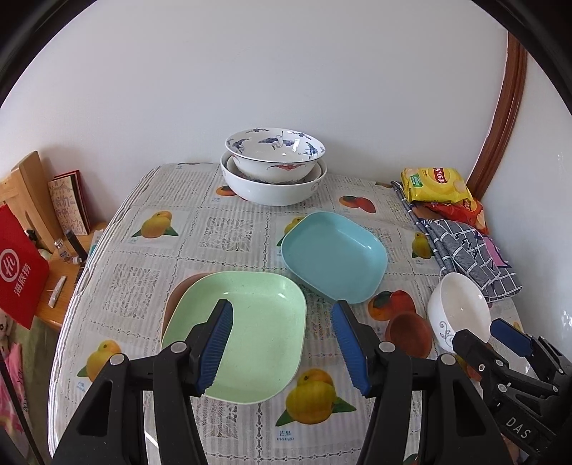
The distance between the lens and the surface at (246, 267) is thirty centimetres.
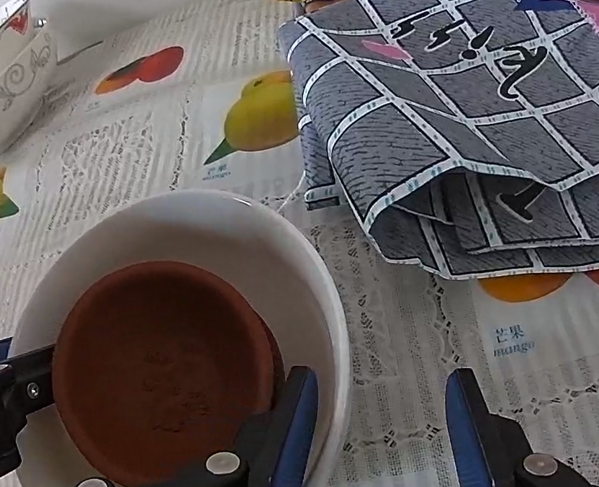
The distance between the lens and the surface at (288, 112) is twenty-five centimetres.
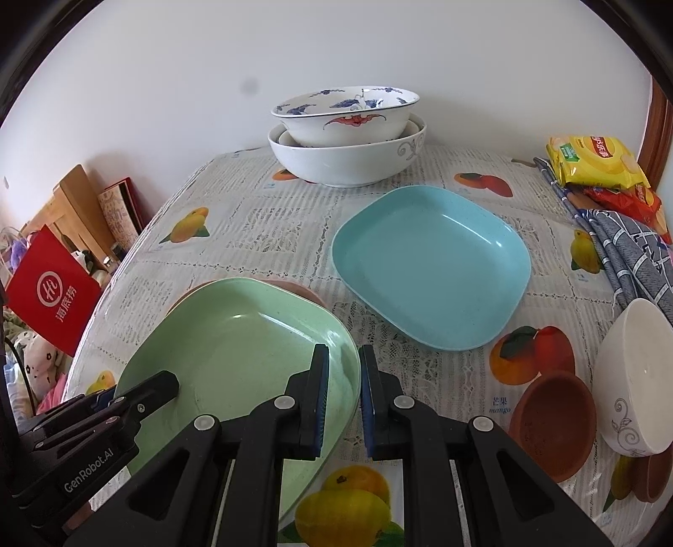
The distance between the lens and the surface at (479, 395) is fourteen centimetres.
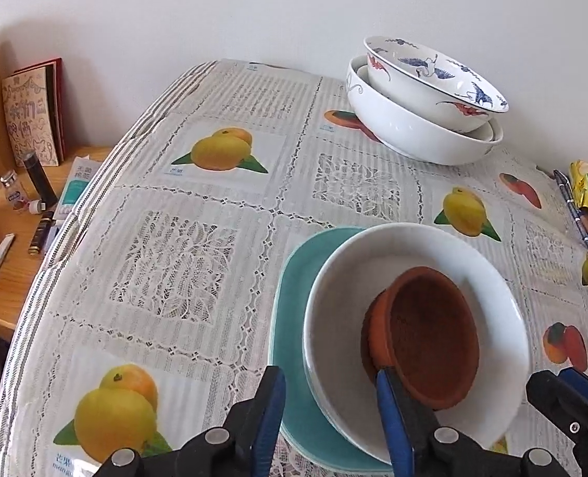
The distance between the lens and the surface at (203, 307) is twenty centimetres.
